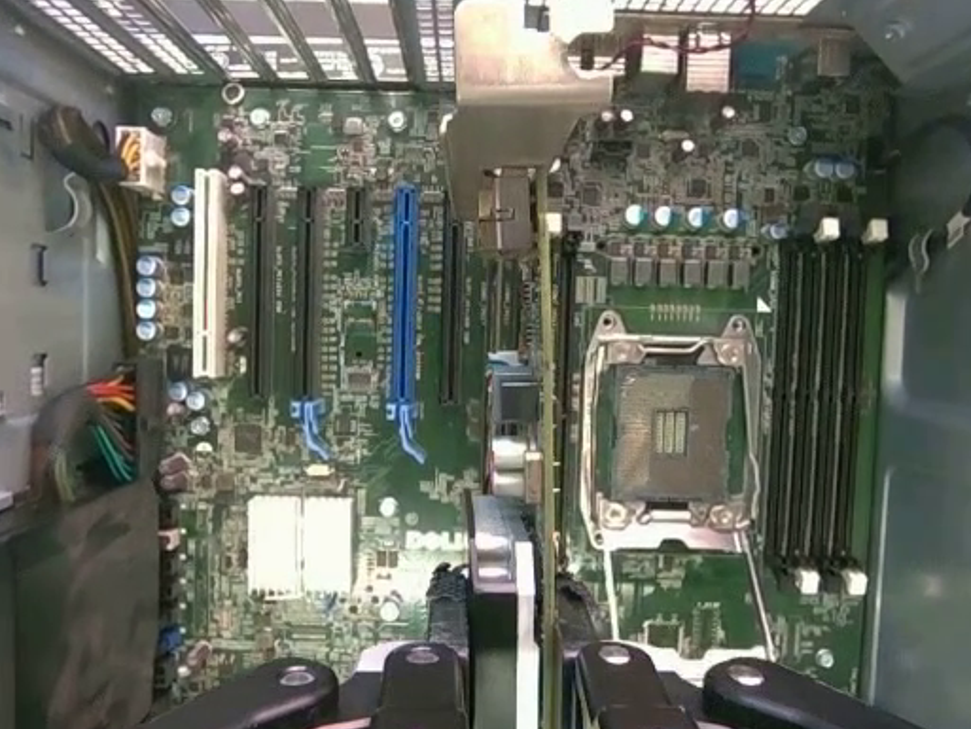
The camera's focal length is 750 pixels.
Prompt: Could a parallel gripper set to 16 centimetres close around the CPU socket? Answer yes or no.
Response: yes

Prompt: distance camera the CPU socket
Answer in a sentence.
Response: I'd say 32.0 centimetres.

